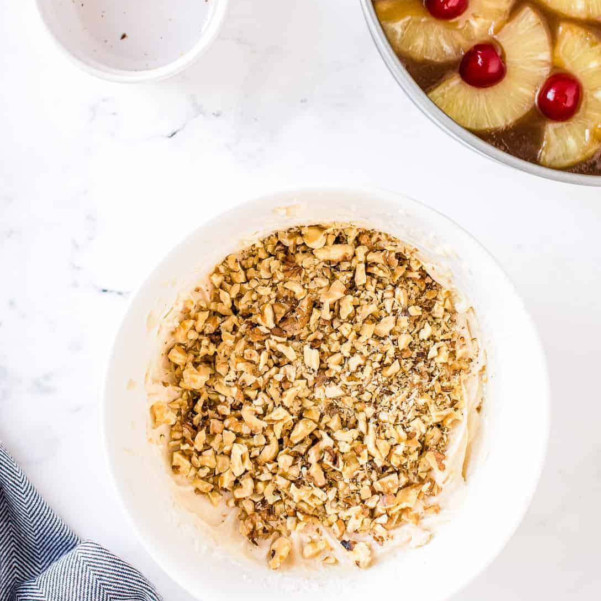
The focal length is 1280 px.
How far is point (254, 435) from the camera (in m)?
0.705
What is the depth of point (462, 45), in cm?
67.7
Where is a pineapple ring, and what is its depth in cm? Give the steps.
Location: (592, 101)
Opposite edges: (573, 165), (592, 32)
Apparent span = √((592 - 573)² + (165 - 32)²) = 134 px
True span ≈ 7.1 cm
Distance = focal length × true span / apparent span = 1280 × 7.1 / 134 = 67.8 cm
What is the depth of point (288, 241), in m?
0.704
